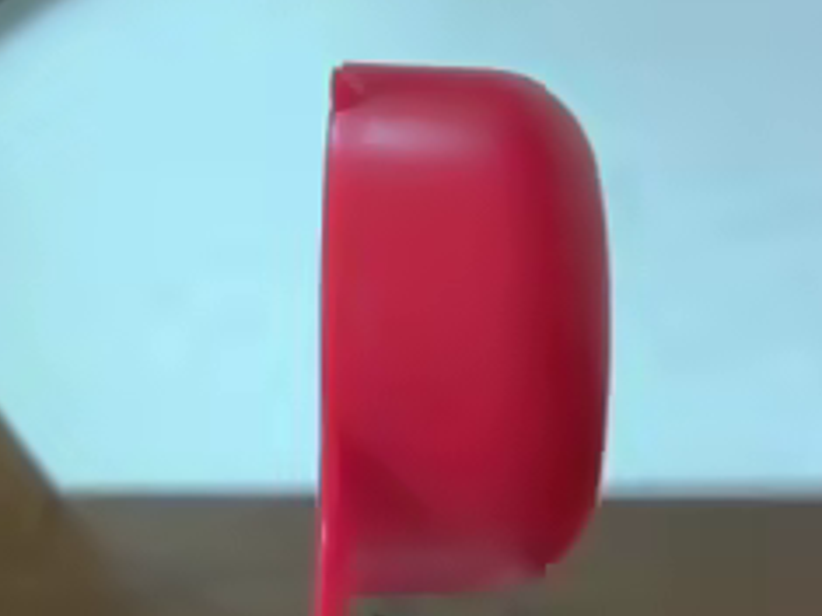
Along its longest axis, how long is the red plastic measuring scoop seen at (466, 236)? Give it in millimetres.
Probably 46 millimetres.
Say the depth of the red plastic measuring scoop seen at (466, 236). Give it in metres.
0.094 metres from the camera.
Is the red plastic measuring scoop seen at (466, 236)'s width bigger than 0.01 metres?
yes
